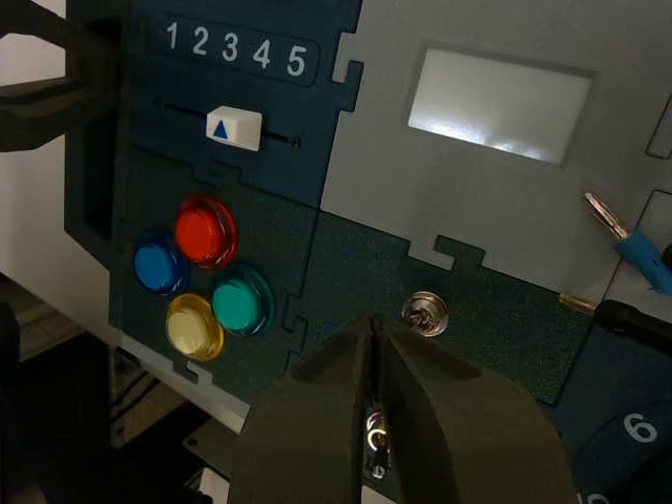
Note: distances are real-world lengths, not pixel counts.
<question>How much distance lies between point (324,224) and point (448,379), point to point? Tell me briefly.</question>
<answer>Close to 9.4 centimetres.</answer>
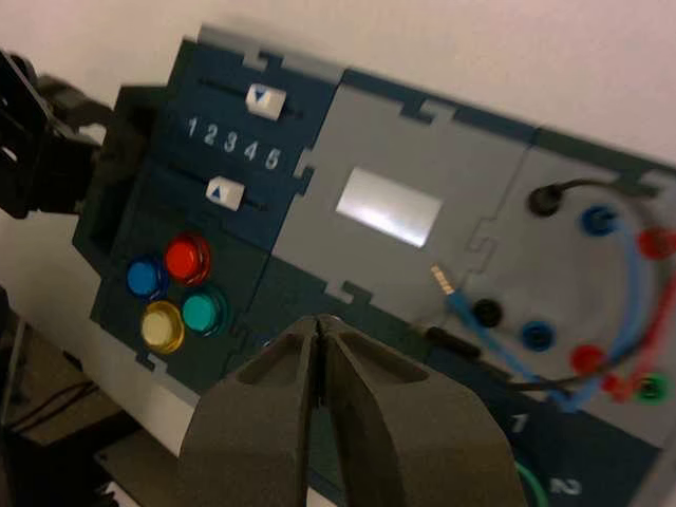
<question>How much distance lies between point (445,259) and point (493,298), point to point? Tell me briefly.</question>
<answer>Close to 2.9 centimetres.</answer>
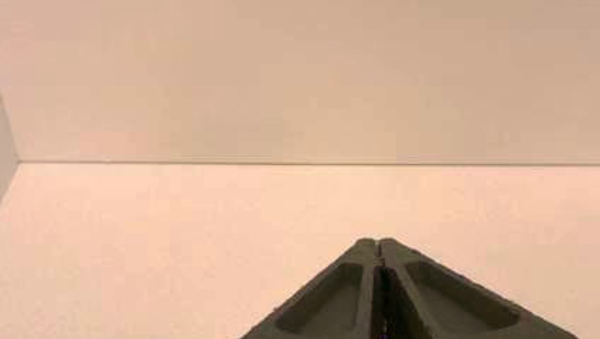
<question>How much distance lies between point (139,149) and point (145,64), point to point? Tell me briefly.</question>
<answer>Close to 10.0 centimetres.</answer>
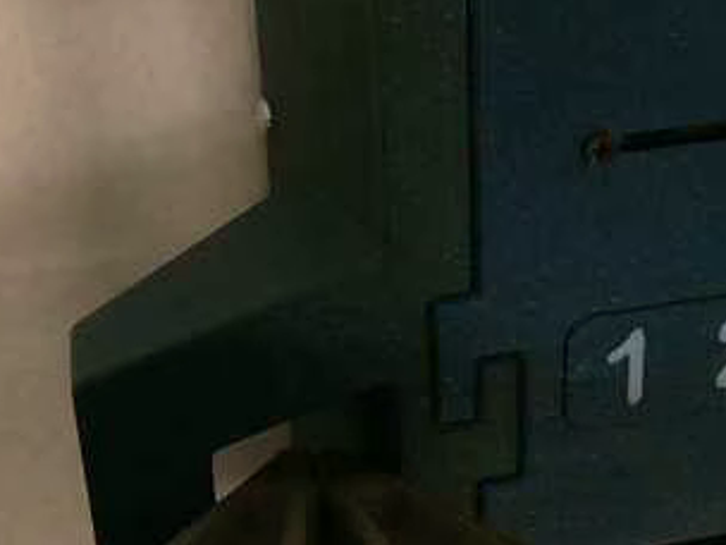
<question>How much distance lies between point (146,393) and point (657,185), point to point? Tell me briefly.</question>
<answer>Close to 6.4 centimetres.</answer>
